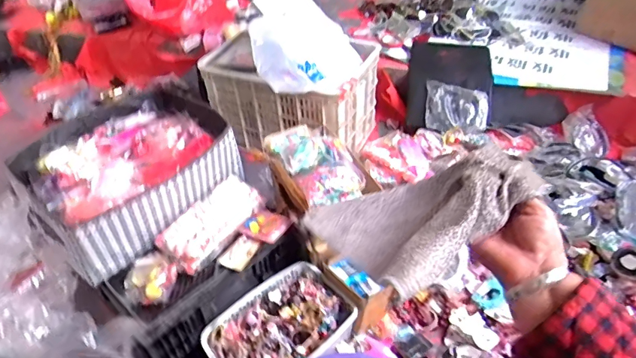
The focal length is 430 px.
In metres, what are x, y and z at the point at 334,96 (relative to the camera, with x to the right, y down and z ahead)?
(0.048, -0.233, 1.229)

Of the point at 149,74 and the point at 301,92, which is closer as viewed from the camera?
the point at 301,92

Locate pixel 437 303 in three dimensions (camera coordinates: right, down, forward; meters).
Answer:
(0.276, 0.288, 1.007)

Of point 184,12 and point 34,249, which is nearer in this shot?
point 34,249

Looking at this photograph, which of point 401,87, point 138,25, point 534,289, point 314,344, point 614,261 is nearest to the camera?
point 534,289

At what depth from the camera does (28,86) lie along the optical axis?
79.92 inches

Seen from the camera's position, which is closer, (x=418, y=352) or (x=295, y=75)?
(x=418, y=352)

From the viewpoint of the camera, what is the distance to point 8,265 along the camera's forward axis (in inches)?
35.47

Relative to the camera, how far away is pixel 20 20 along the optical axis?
2.166 meters

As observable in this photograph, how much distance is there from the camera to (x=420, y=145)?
1360mm

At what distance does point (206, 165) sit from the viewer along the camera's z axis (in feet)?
3.094

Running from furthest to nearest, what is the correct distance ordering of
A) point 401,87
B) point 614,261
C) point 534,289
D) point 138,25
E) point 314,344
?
point 138,25 → point 401,87 → point 614,261 → point 314,344 → point 534,289

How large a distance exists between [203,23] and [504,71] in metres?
1.173

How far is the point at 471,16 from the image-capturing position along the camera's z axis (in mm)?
1786

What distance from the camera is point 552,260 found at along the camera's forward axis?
39.8cm

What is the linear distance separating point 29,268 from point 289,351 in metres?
0.663

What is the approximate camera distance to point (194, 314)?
88.4cm

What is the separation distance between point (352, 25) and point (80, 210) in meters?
1.378

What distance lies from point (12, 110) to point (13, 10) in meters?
0.779

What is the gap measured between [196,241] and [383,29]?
1.366 meters

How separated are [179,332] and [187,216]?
0.767 feet

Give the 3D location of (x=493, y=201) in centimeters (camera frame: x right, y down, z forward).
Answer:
(16.6, 2.2, 41.0)

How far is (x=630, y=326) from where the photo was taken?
1.171ft
